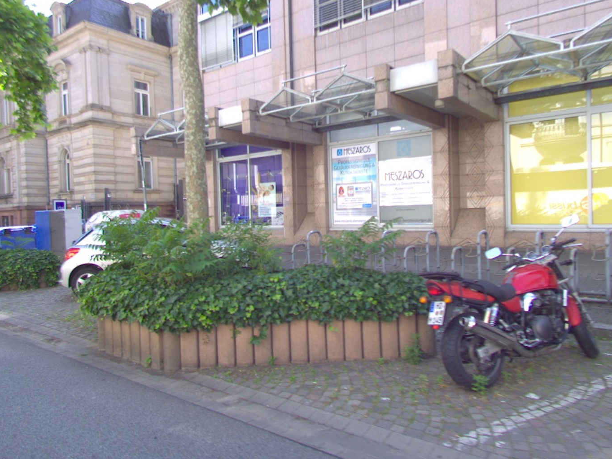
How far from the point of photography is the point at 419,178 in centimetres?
1250

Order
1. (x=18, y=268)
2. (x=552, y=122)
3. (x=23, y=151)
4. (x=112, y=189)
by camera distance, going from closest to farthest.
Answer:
(x=18, y=268) < (x=552, y=122) < (x=112, y=189) < (x=23, y=151)

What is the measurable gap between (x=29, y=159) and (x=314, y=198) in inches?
887

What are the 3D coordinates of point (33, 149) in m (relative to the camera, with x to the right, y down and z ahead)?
(-17.54, -5.06, 28.85)

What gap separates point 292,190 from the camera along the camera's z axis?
49.6 ft

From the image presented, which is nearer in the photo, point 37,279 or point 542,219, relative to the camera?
point 37,279

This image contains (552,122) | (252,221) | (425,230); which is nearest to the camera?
(252,221)

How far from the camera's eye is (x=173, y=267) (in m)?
5.45

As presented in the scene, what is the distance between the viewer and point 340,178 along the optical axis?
1420 centimetres

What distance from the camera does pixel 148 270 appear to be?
18.3 feet

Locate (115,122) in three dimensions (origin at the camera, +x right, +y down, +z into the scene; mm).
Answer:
(-11443, -6258, 26764)

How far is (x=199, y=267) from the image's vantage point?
5.22m

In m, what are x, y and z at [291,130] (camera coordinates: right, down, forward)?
(-0.40, -2.81, 13.03)

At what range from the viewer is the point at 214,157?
17.6 meters

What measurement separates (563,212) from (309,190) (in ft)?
25.6

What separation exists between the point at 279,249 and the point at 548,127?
8.71m

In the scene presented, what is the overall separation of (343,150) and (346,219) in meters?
2.12

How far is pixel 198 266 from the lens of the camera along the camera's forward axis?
5440 mm

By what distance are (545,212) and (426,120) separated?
3765 millimetres

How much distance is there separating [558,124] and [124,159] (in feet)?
78.1

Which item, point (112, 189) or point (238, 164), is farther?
point (112, 189)

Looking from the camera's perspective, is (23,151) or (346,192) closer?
(346,192)

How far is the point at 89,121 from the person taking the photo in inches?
990
